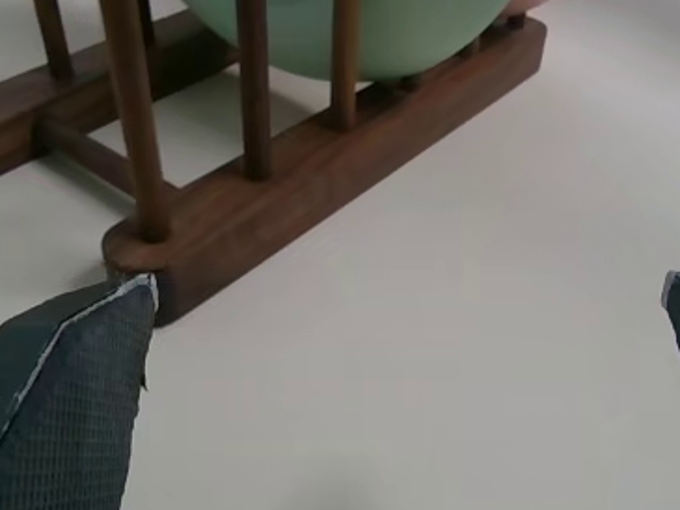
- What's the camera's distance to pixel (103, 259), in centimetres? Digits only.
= 20.1
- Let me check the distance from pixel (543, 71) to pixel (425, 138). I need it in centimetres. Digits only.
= 8.9
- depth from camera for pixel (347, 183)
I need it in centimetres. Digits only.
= 24.3
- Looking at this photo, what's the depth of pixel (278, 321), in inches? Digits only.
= 8.0
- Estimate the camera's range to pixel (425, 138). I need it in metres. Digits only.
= 0.272
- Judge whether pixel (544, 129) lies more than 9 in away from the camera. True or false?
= true
